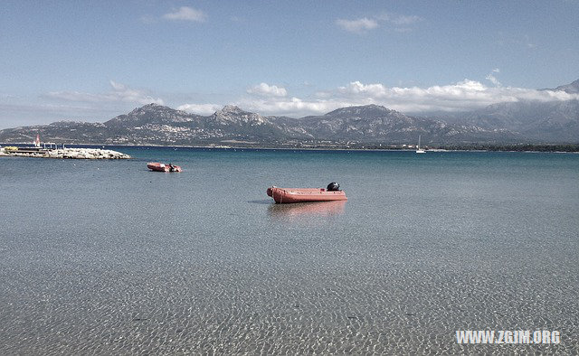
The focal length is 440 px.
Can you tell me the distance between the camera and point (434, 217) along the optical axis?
38500 millimetres

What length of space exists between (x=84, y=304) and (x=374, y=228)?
21845 mm

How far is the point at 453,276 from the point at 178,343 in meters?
13.5

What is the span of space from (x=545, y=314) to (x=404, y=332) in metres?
5.98

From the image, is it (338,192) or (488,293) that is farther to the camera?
(338,192)

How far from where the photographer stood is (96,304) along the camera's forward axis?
16969mm

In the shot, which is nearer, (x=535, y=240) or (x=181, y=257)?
(x=181, y=257)

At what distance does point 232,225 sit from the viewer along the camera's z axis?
33625mm

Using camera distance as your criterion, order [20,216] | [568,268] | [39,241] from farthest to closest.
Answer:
[20,216] → [39,241] → [568,268]

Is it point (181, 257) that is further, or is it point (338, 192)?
point (338, 192)

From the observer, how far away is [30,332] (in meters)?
14.5

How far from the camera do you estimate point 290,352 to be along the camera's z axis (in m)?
13.6

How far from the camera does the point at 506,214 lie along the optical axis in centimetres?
4047

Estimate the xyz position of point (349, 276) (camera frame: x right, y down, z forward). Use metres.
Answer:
(2.87, 4.68, 21.08)

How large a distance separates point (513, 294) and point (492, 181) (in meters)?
66.1

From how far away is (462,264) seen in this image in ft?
76.5

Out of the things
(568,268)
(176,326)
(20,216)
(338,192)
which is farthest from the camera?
(338,192)

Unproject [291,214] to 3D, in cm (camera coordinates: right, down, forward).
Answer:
(20, 331, 3994)

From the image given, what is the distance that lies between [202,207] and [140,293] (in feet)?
81.2

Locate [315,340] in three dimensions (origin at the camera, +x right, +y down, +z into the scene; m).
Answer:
(0.84, 5.28, 14.38)

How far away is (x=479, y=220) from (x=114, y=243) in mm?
28216

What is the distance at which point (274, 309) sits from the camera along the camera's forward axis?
16875 millimetres

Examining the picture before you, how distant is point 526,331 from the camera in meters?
15.3
